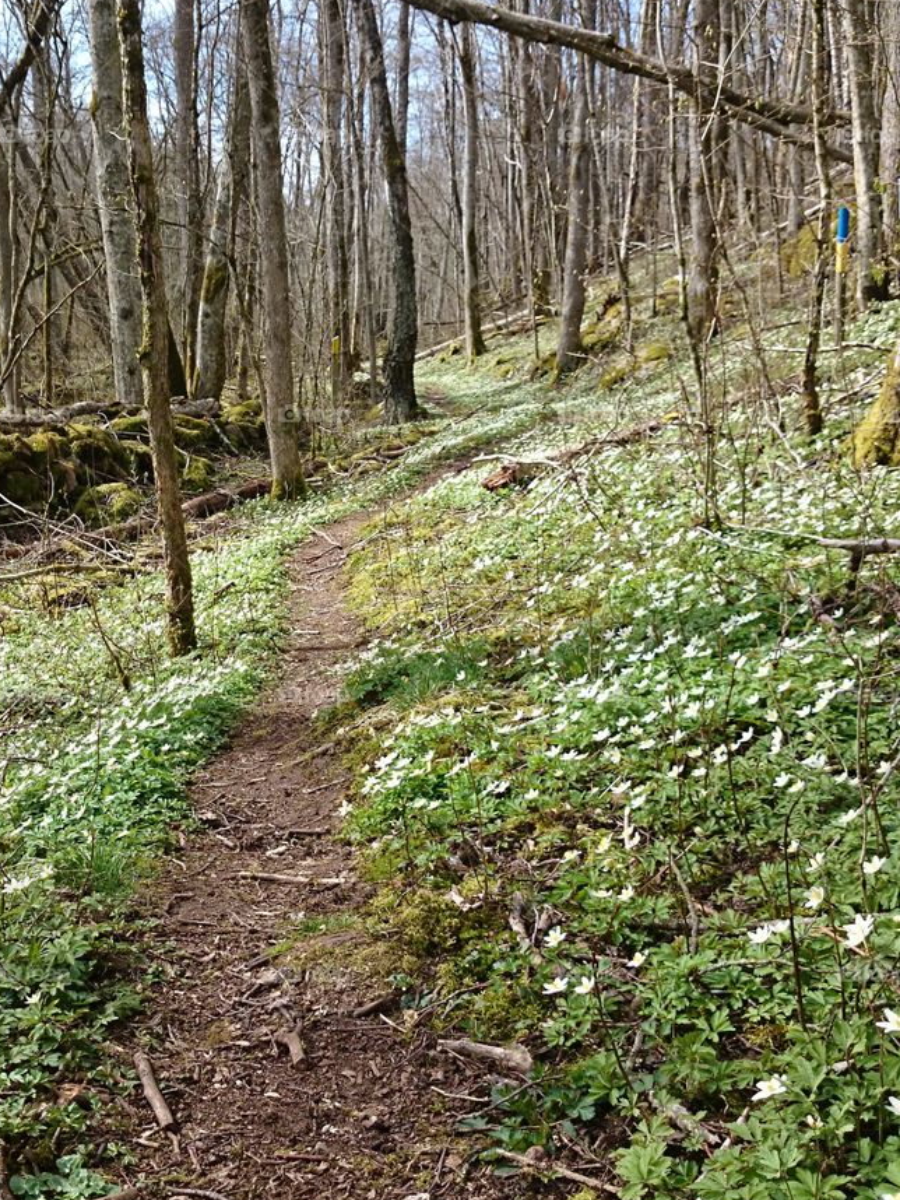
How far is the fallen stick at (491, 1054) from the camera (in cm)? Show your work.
Edge pixels: (438, 1039), (533, 1069)
Physical size ≈ 31.0 cm
Size in the image = √((533 - 438)² + (1069 - 1039)²) = 100 px
Focal length ≈ 1010 px
Depth = focal length · physical size / size in the image = 1010 · 31.0 / 100 = 313.1 cm
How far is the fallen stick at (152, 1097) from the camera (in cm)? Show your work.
Edge pixels: (136, 1053), (169, 1131)
Physical size ≈ 28.0 cm
Size in the image = √((169 - 136)² + (1131 - 1053)²) = 85 px
Depth = focal length · physical size / size in the image = 1010 · 28.0 / 85 = 332.7 cm
